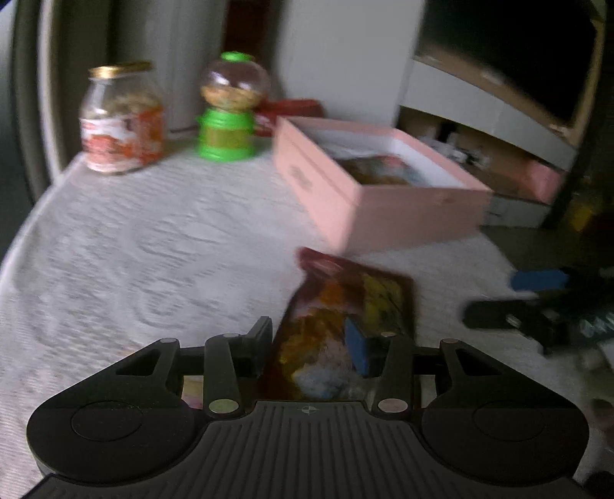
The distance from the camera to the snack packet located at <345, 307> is 0.188 m.
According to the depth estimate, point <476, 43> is 0.914 m from the camera.
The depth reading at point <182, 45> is 0.519 m.
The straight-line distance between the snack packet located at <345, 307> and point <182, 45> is 0.721 m.
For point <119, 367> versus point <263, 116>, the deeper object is point <263, 116>.
